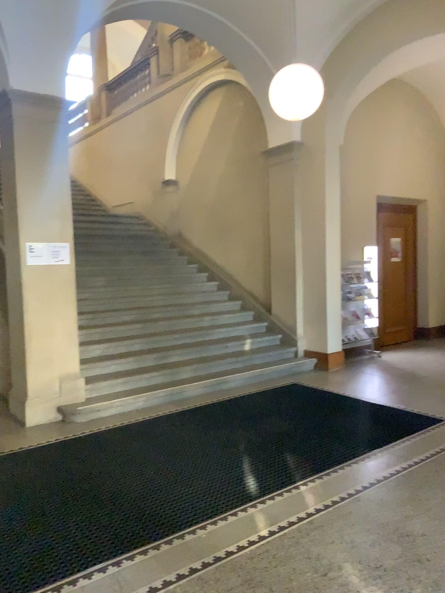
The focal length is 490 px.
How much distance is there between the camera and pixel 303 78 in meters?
4.55

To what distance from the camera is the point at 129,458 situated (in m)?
3.96

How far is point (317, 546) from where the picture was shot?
2697 mm

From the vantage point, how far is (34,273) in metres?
4.97

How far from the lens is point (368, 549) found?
8.73 ft

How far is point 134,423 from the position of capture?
4.87 metres

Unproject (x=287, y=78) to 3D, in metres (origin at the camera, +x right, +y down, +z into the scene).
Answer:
(0.61, -1.95, 4.55)

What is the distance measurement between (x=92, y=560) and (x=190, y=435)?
75.5 inches

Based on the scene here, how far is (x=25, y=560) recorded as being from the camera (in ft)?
8.54

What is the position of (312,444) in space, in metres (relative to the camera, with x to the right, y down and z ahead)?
(0.77, 1.30, 4.14)

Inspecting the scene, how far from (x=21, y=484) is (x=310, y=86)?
13.5 ft

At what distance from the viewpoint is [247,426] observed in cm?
468

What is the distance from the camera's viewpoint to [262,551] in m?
2.68

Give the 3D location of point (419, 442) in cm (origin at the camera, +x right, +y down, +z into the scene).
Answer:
(165, 127, 411)

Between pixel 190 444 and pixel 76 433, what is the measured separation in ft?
3.76

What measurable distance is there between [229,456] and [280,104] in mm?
3181

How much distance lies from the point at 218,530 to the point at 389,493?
120 cm
